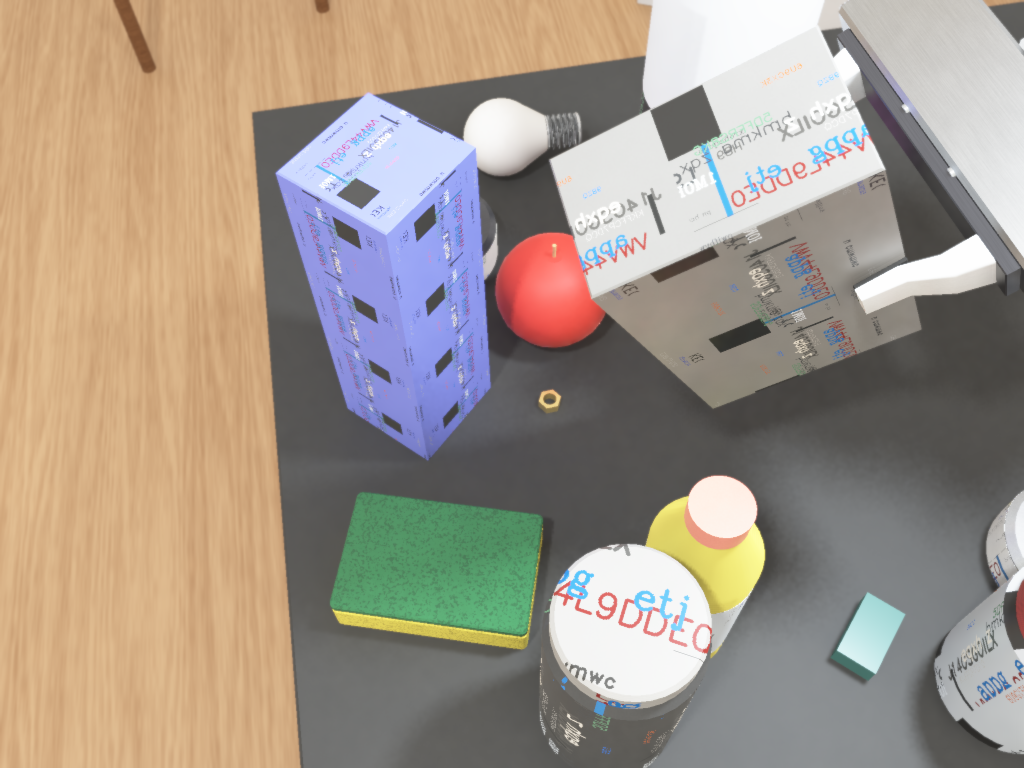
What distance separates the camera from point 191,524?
1.400 meters

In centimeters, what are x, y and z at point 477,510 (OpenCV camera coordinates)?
(-2.0, 7.3, 55.7)

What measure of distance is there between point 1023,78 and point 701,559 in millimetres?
234

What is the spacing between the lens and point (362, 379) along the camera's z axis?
22.60 inches

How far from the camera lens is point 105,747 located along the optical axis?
1.234m

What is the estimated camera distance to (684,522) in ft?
1.438

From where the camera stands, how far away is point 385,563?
0.540 metres

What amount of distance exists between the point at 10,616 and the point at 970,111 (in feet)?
4.478

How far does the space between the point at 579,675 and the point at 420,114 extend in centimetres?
52.8

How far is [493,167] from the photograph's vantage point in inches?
28.00

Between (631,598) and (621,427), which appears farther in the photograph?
(621,427)

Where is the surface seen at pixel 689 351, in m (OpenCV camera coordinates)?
(0.075, -0.014, 0.407)

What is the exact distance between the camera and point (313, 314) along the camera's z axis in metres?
0.671

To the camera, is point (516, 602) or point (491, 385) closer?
point (516, 602)

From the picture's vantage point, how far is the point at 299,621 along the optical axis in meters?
0.553

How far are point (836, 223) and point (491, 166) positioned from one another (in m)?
0.414

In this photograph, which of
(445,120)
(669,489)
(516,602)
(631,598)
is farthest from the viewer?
(445,120)
